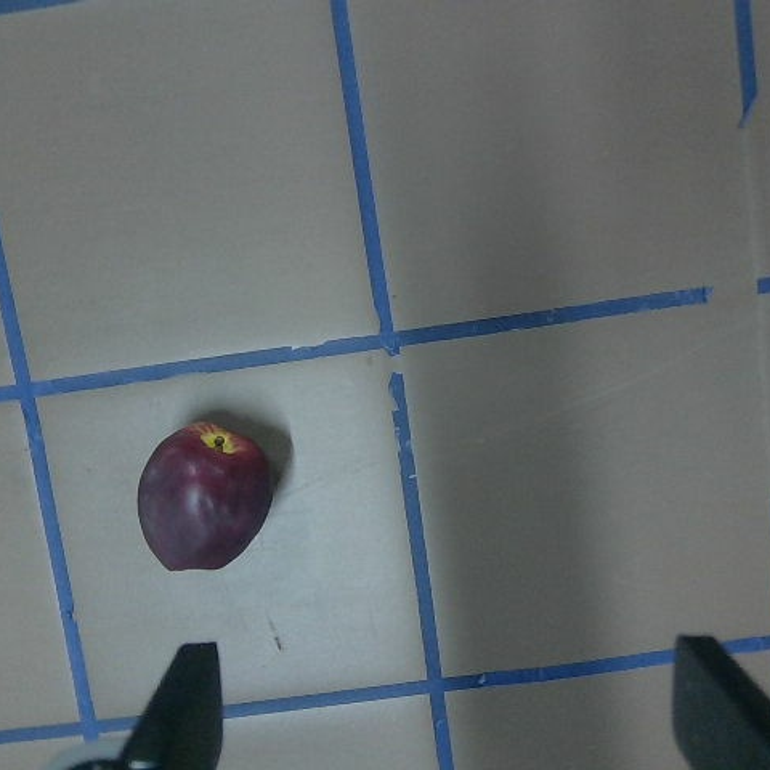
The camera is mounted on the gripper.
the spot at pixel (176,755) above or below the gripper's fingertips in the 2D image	Below
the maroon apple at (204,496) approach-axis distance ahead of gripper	26cm
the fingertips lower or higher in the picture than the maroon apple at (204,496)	Lower
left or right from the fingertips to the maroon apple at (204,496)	Left
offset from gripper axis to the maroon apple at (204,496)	12cm to the left / 3cm down
